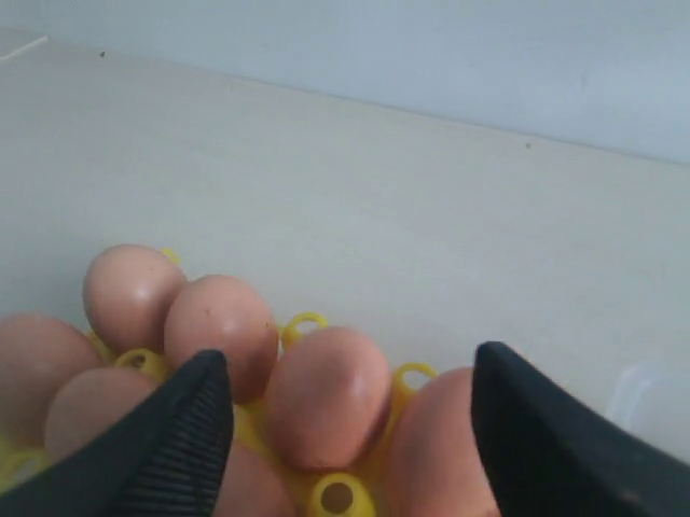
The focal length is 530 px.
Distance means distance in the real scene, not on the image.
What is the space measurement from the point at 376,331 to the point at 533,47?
0.194m

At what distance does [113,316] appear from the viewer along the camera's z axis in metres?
0.213

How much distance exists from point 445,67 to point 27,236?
29.7 centimetres

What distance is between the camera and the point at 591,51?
0.982 feet

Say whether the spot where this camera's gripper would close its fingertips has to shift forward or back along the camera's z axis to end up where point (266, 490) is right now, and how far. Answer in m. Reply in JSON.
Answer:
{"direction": "forward", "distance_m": 0.041}

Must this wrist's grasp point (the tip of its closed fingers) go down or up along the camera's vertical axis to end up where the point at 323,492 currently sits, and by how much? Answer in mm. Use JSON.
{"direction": "down", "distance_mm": 43}

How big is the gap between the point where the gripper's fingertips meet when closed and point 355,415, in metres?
0.048

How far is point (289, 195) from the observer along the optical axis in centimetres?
34.3

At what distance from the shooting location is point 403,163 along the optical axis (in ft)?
1.147

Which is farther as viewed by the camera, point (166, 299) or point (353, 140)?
point (353, 140)

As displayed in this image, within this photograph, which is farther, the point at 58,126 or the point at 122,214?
the point at 58,126

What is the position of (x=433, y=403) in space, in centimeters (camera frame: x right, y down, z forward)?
(2.7, 4.9, 15.6)

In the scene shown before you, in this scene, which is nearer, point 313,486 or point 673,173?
point 313,486

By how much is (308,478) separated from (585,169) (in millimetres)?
246

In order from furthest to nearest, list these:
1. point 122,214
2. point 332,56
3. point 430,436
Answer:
point 332,56, point 122,214, point 430,436

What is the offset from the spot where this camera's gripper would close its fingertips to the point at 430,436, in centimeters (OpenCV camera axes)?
(2.3, 2.3, 3.2)

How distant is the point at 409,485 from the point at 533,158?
0.238m

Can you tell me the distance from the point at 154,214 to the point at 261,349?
0.185 m

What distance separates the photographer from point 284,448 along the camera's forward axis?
171 mm

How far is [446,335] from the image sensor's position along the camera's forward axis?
249 millimetres

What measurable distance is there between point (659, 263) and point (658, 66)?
0.107 metres

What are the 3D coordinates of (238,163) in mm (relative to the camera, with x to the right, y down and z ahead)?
(-74, -53, 377)

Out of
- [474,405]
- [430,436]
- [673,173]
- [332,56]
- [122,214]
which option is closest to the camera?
[474,405]

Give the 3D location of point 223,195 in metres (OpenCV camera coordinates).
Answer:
(-0.079, -0.028, 0.353)

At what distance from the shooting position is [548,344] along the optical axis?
0.238 meters

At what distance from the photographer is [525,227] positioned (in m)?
0.292

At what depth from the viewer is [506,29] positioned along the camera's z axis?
318mm
